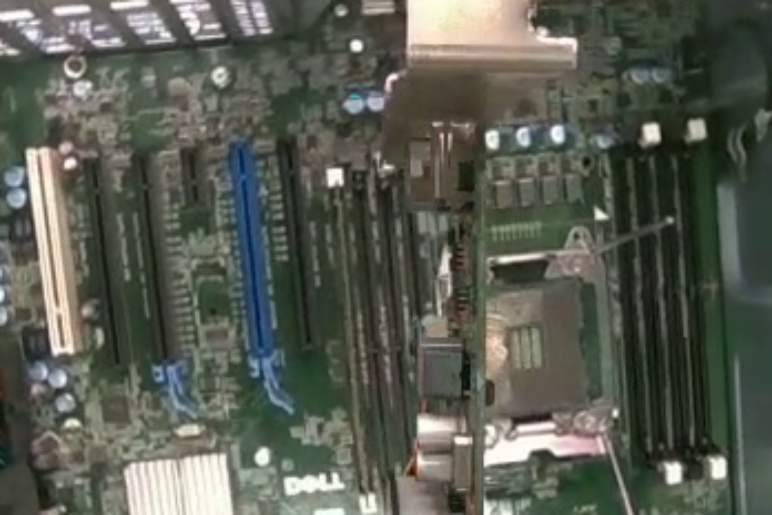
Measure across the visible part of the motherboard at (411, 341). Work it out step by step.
Physical span: about 30.7 cm
Edge pixels: (26, 402), (716, 293)
Span in pixels = sqrt((716 - 26)^2 + (402 - 293)^2) = 699 px
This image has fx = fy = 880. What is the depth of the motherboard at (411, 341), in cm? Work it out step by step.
Distance = focal length * physical span / span in pixels = 880 * 30.7 / 699 = 38.6 cm
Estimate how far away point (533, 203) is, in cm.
38.2
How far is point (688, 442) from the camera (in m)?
0.395
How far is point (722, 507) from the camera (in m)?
0.401
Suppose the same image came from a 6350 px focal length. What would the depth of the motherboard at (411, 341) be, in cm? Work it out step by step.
Distance = focal length * physical span / span in pixels = 6350 * 30.7 / 699 = 278.9 cm
